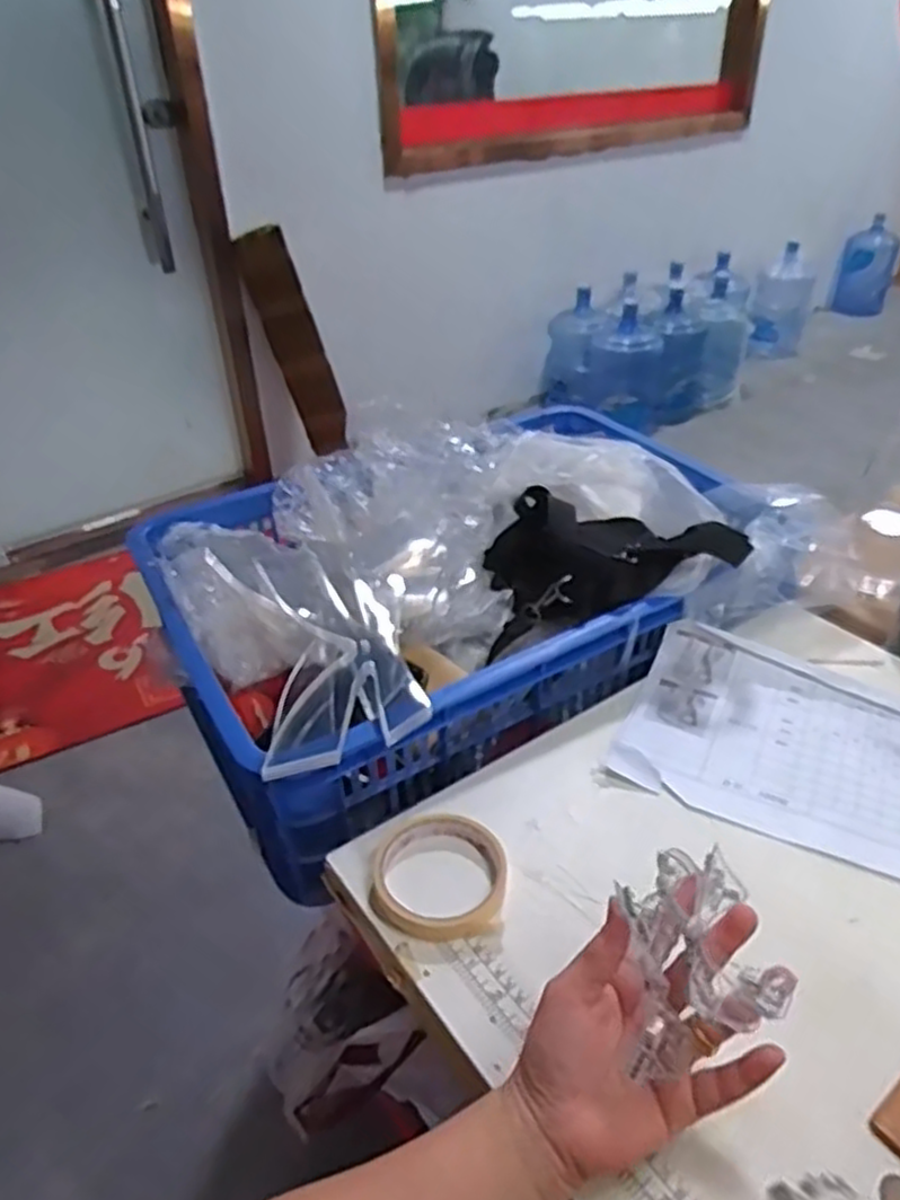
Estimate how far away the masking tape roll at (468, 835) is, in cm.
54.0
